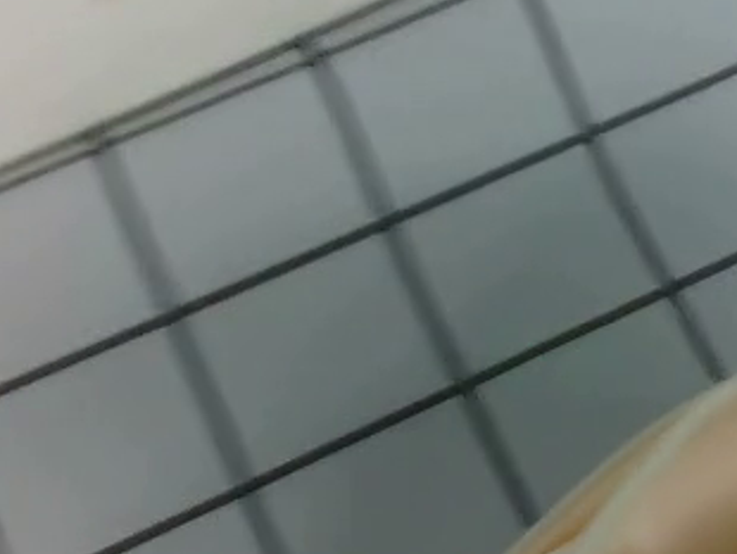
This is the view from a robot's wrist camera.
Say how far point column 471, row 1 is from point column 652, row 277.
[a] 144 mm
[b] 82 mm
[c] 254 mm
[b] 82 mm
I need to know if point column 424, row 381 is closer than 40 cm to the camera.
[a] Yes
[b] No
[a] Yes
